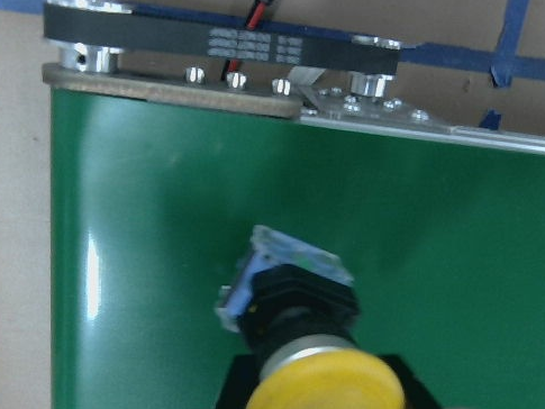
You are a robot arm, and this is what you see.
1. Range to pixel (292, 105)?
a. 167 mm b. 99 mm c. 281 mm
a.
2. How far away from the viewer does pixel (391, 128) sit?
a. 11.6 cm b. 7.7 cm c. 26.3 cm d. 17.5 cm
d.
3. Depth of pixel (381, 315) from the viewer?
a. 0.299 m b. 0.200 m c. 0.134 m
b.
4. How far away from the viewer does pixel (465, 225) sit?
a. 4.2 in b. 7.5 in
b.
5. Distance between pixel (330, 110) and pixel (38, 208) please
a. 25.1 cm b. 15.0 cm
b.
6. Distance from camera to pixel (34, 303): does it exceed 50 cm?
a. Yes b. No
b.
